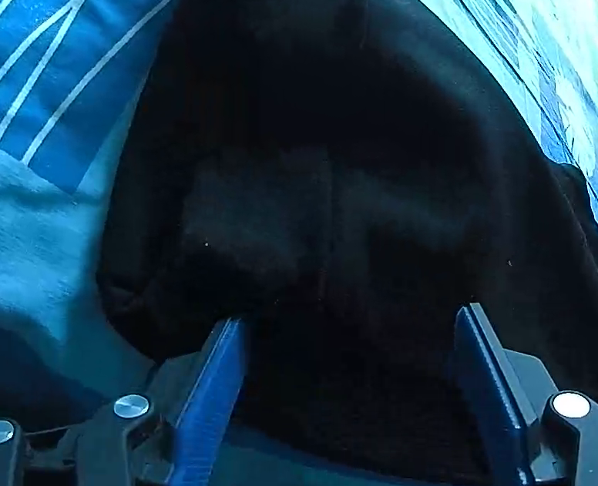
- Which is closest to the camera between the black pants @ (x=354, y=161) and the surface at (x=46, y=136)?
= surface at (x=46, y=136)
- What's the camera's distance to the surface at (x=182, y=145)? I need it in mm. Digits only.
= 121
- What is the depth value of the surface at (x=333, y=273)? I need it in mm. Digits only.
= 129
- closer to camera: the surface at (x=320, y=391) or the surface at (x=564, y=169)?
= surface at (x=320, y=391)
